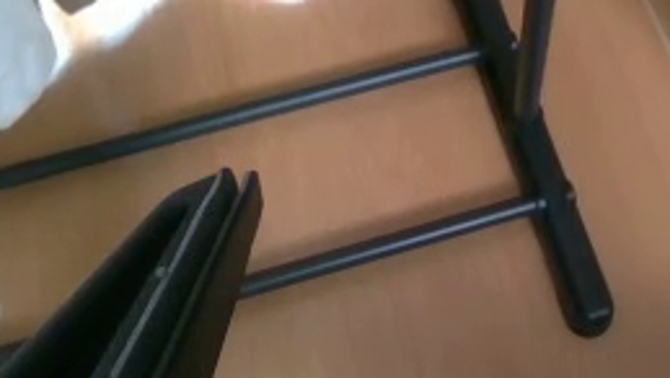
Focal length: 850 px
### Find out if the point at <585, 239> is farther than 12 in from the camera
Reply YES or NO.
YES

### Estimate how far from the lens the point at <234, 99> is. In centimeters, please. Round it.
84 cm

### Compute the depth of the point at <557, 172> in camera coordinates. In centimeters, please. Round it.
73 cm

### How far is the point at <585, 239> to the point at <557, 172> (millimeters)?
66 mm

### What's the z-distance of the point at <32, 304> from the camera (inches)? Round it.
31 in

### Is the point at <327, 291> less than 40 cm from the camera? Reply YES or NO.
NO

